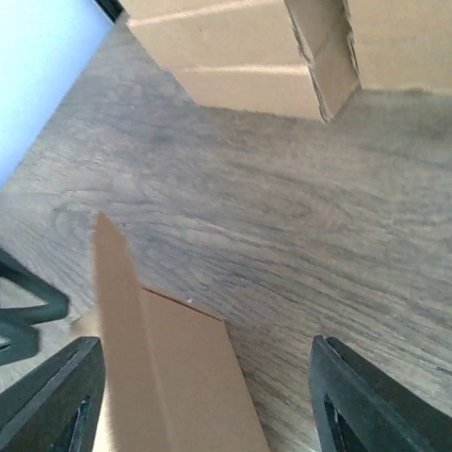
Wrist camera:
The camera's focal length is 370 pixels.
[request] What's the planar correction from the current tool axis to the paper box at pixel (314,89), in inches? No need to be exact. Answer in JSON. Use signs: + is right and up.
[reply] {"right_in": 4, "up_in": 2}
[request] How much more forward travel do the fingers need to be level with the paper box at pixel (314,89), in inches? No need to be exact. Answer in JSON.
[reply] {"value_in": 10}
